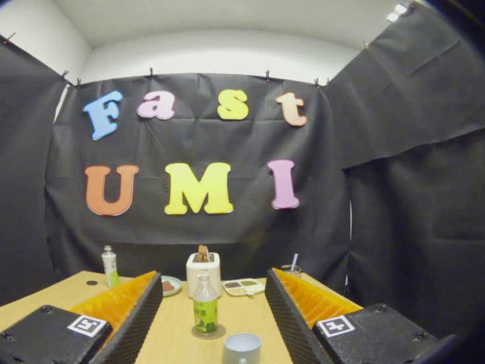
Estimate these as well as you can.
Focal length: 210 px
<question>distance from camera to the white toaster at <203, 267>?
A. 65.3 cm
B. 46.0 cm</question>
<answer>A</answer>
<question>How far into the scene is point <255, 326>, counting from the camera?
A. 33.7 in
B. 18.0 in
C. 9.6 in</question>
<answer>B</answer>
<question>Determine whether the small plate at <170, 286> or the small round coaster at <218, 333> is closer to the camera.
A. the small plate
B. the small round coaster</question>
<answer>B</answer>
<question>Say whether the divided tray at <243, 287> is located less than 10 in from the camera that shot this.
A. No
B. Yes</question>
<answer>A</answer>
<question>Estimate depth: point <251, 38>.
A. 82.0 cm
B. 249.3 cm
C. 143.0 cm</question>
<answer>C</answer>
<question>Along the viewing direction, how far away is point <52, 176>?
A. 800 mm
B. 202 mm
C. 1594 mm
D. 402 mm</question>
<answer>A</answer>
